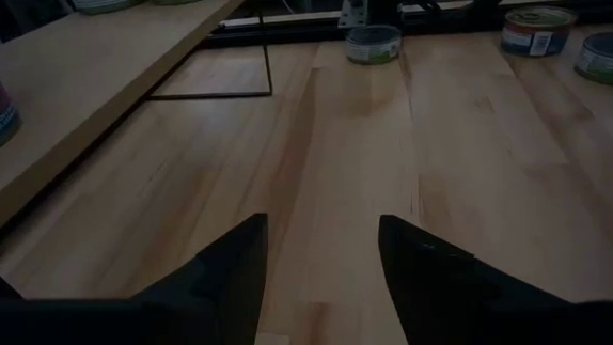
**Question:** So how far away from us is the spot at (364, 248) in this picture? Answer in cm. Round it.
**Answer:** 27 centimeters

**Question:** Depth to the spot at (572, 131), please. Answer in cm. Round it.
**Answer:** 35 centimeters

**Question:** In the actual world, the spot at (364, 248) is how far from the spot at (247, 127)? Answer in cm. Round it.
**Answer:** 23 centimeters

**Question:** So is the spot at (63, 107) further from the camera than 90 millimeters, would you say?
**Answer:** Yes

